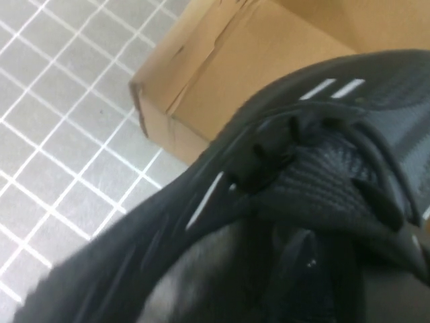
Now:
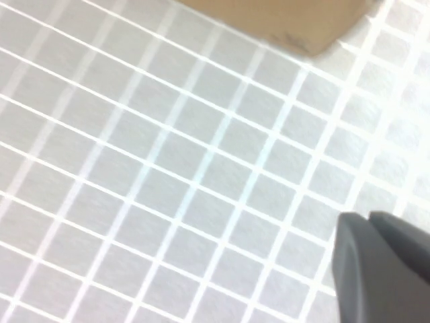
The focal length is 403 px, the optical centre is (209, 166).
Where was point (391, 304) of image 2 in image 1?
on the gripper
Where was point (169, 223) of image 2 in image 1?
out of view
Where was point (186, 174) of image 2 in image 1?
out of view
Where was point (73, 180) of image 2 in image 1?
out of view
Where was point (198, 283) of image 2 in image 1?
out of view
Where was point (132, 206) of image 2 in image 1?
out of view
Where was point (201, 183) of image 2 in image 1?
out of view
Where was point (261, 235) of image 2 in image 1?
out of view
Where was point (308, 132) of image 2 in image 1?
out of view
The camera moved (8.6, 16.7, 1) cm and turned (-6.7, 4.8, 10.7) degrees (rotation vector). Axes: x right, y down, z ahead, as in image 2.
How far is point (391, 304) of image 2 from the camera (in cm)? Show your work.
In image 1: it moves with the camera, so can't triangulate
Depth by eye ≈ 7.3 cm
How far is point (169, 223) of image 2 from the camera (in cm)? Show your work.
In image 1: out of view, so can't triangulate
Depth by eye ≈ 37.0 cm
